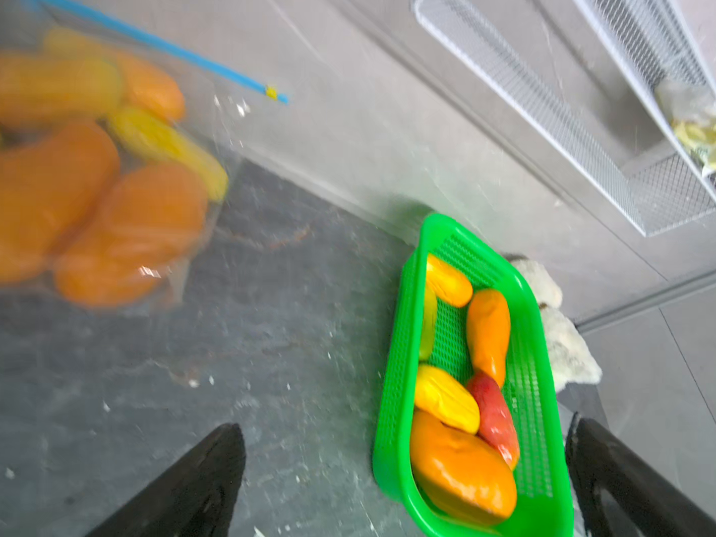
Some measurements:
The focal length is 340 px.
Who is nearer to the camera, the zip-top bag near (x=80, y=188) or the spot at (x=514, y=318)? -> I'd say the zip-top bag near (x=80, y=188).
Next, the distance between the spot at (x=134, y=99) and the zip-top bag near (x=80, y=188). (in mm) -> It's about 127mm.
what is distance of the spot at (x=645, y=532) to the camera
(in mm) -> Roughly 63mm.
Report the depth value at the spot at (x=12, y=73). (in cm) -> It's 30.0cm away.
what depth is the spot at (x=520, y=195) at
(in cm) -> Approximately 53.5cm.
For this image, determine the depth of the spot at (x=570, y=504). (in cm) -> The depth is 37.5cm.
